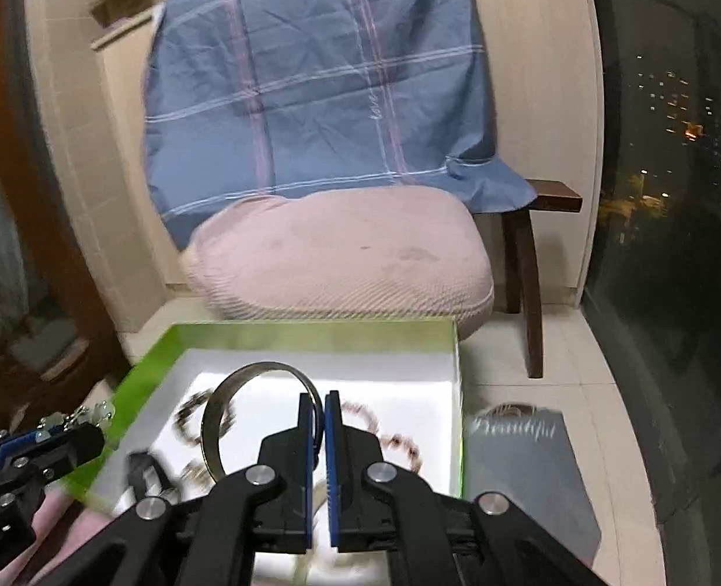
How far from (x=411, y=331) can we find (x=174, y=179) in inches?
32.35

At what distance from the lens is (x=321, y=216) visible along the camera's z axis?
50.9cm

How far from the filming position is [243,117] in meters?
0.830

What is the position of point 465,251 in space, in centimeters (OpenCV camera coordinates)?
(11.7, -4.7, 39.0)

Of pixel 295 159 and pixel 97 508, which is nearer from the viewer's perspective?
pixel 97 508

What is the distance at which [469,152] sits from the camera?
809 millimetres

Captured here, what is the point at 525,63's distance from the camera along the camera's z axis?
0.713m

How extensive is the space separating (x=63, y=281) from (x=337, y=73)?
789 millimetres

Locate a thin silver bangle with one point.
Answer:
[218, 405]

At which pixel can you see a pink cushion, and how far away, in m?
(338, 253), 0.394 m

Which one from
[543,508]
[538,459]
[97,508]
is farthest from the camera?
[538,459]

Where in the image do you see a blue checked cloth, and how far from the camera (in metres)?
(320, 90), 0.799 metres

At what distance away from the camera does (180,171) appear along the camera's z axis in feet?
2.712

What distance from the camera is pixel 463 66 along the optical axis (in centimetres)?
71.2

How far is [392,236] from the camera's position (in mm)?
424

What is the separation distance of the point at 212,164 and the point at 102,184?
50.3 cm

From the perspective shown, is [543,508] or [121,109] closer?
[543,508]

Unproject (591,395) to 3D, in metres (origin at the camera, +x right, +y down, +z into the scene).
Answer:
(0.613, 0.252, 0.770)

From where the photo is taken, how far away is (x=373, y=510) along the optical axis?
0.070 metres

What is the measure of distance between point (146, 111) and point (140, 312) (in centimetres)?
75.2
